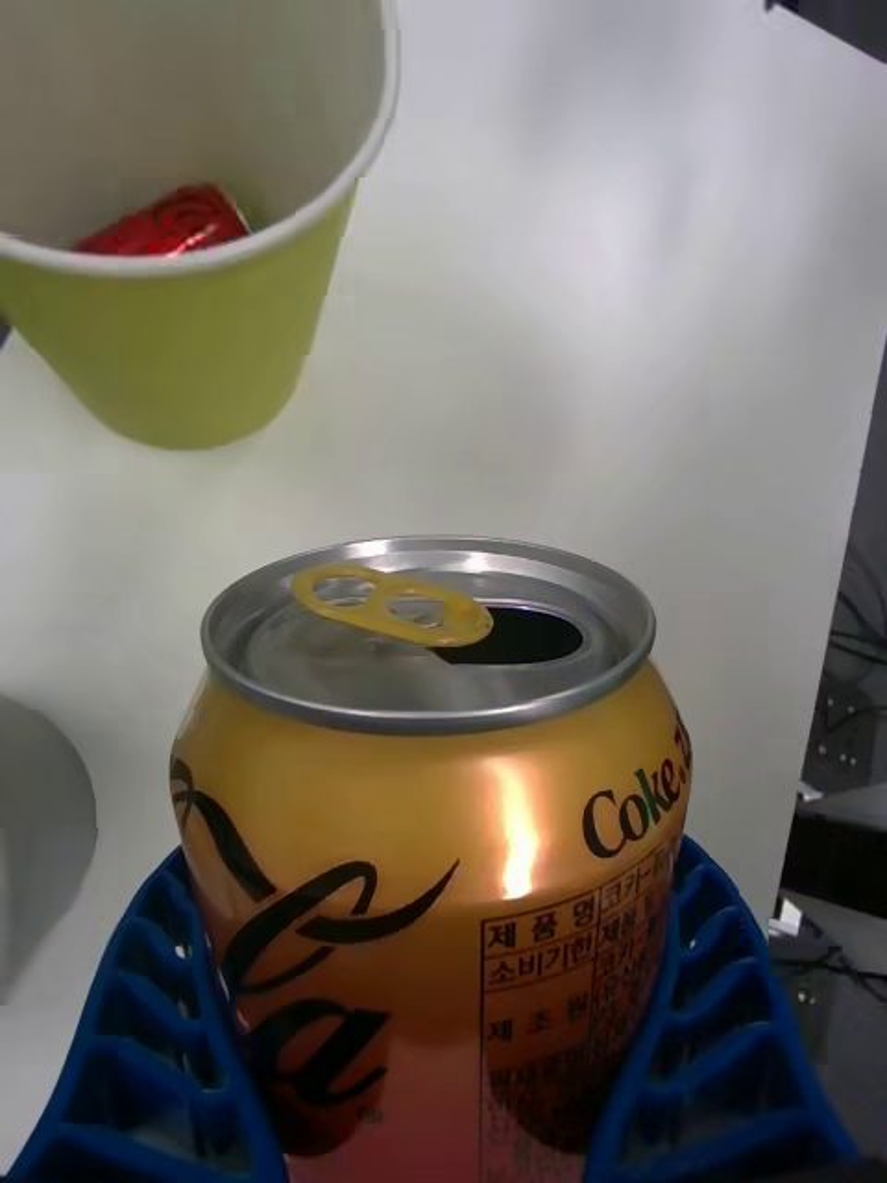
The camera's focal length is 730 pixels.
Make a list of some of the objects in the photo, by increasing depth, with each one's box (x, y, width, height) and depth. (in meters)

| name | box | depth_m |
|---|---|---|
| green paper cup | [0, 0, 397, 447] | 0.395 |
| red foil wrapper | [76, 185, 173, 72] | 0.435 |

